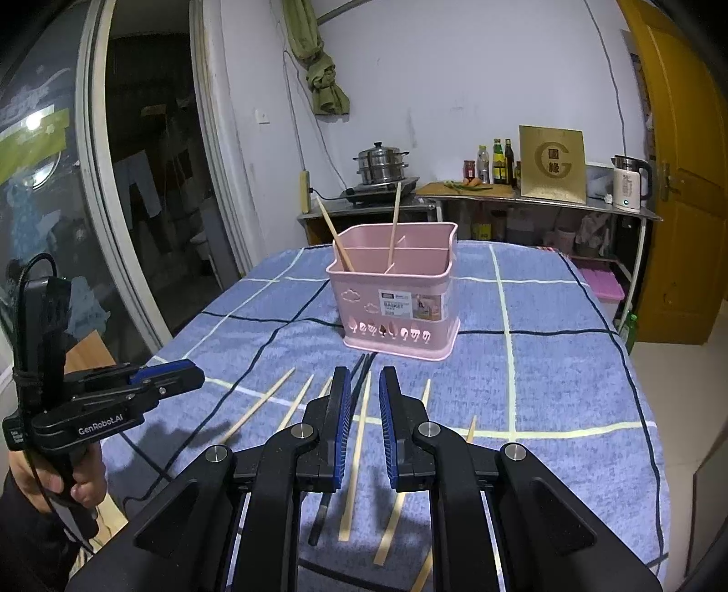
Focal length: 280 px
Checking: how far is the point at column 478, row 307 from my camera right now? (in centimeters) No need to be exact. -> 40
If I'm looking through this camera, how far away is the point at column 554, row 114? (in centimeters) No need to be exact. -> 101
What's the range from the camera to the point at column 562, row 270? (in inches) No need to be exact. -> 18
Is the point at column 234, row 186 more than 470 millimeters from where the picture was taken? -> Yes.
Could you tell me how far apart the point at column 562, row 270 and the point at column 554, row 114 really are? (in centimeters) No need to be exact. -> 127
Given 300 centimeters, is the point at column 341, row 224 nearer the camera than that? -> Yes.
